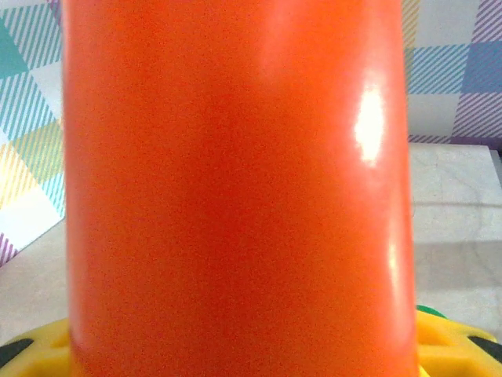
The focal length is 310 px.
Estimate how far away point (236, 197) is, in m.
0.05
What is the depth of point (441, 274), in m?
0.35
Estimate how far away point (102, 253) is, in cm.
5.0
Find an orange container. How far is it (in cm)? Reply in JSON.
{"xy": [239, 237], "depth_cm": 4.6}
